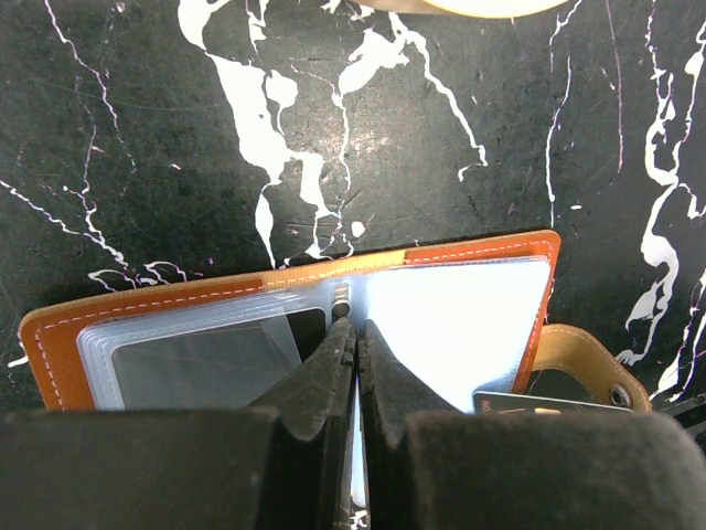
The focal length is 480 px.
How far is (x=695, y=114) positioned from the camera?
0.16 m

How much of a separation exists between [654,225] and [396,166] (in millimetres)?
115

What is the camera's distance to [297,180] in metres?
0.12

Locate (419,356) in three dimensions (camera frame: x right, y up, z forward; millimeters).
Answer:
(23, -31, 163)

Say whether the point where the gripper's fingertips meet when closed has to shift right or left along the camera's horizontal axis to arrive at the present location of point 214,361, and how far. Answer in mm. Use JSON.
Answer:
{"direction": "left", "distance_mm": 41}

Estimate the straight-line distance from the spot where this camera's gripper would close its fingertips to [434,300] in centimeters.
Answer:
2.8

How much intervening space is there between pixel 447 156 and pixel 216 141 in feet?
0.21

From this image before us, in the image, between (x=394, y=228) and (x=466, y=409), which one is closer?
(x=394, y=228)

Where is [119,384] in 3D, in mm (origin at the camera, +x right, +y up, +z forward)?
(-64, -33, 132)

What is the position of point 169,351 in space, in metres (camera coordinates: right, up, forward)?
(-0.051, -0.024, 0.133)

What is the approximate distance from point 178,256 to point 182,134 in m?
0.03

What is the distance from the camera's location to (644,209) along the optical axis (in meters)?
0.17

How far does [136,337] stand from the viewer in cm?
12.8

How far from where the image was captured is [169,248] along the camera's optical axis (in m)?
0.12

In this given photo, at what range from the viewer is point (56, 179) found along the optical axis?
107 mm

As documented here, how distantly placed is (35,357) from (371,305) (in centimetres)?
9.1

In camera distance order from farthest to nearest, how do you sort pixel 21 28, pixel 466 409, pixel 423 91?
pixel 466 409, pixel 423 91, pixel 21 28

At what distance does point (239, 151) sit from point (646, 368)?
0.21m

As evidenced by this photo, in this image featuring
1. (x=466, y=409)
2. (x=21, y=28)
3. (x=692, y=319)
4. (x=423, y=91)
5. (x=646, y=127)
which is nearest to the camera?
(x=21, y=28)

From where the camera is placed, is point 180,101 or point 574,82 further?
point 574,82

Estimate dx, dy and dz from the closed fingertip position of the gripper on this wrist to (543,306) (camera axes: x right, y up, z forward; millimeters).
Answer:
(68, 4, 22)

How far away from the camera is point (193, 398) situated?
14.0 cm

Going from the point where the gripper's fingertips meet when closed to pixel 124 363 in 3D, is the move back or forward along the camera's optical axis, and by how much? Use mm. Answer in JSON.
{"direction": "back", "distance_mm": 19}

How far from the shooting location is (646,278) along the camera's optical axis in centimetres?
19.3

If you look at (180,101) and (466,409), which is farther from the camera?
(466,409)

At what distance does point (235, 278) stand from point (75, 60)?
0.202ft

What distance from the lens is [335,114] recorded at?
4.75 inches
